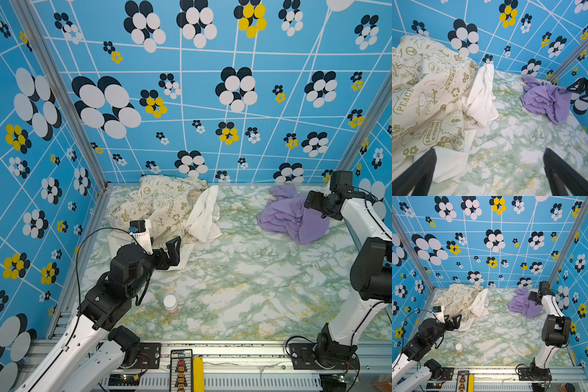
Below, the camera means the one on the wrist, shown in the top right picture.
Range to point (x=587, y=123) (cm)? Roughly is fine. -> 70
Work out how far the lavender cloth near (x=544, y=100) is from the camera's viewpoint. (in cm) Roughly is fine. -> 60
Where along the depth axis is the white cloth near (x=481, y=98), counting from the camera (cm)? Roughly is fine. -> 41
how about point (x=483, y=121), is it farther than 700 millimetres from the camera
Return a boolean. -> false
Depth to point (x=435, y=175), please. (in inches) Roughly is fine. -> 10
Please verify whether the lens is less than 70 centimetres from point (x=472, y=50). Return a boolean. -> true
